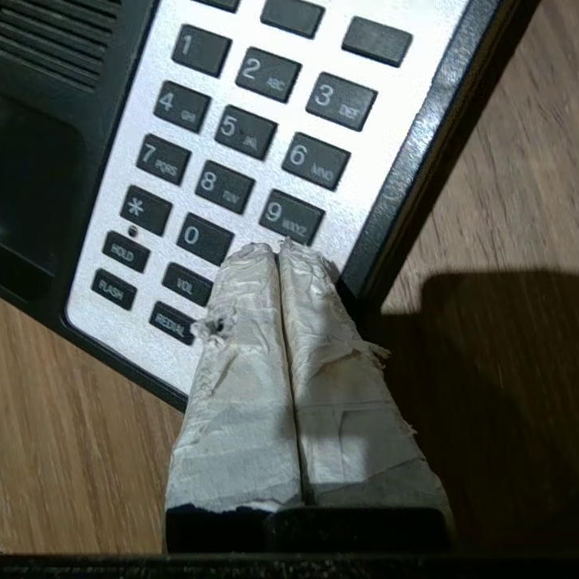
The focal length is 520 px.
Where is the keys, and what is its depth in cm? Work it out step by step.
Pixel: (228, 133)
Opposite edges: (219, 121), (270, 142)
Apparent span = √((270 - 219)² + (142 - 121)²) = 55 px
Real span ≈ 1.5 cm
Distance = focal length · real span / apparent span = 520 · 1.5 / 55 = 14.2 cm
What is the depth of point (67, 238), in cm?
16.2
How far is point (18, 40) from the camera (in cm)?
15.9
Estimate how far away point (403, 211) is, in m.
0.12
